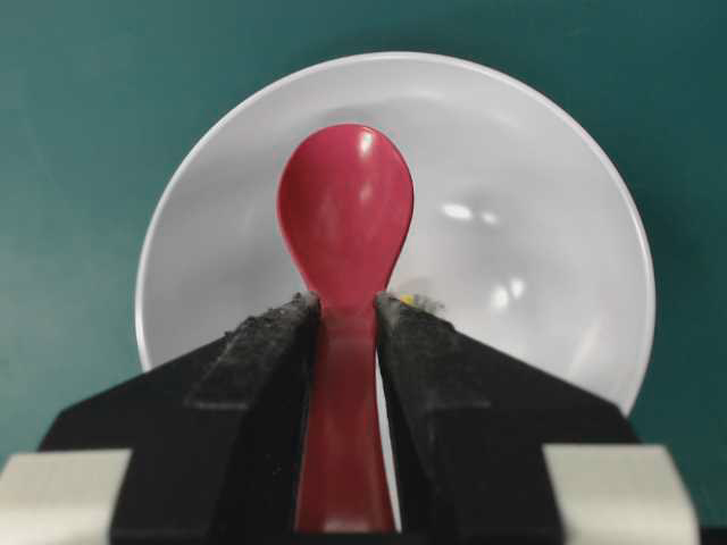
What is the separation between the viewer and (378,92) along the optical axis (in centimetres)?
25.9

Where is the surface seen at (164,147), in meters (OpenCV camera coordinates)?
(-0.083, -0.058, 0.316)

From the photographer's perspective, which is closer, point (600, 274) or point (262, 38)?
point (600, 274)

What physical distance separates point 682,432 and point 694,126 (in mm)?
121

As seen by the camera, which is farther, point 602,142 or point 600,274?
point 602,142

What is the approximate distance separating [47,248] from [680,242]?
25.6 cm

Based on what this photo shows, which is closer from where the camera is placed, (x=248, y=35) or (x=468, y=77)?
(x=468, y=77)

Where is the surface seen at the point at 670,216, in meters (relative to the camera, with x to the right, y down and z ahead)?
(0.121, -0.026, 0.286)

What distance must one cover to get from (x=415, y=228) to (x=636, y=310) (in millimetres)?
92

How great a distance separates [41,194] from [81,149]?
0.03 meters

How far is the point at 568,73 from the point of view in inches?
12.03

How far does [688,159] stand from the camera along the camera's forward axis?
29.1 cm

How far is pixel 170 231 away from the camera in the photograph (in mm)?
250

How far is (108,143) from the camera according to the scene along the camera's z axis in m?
0.32

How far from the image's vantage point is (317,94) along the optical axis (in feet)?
0.84

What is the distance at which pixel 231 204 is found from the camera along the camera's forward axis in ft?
0.87

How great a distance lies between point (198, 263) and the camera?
0.840ft

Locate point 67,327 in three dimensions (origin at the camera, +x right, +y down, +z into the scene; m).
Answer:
(-0.119, 0.018, 0.301)

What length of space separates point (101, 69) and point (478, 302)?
196 millimetres

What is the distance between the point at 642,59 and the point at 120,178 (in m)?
0.22

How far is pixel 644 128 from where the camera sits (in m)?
0.30
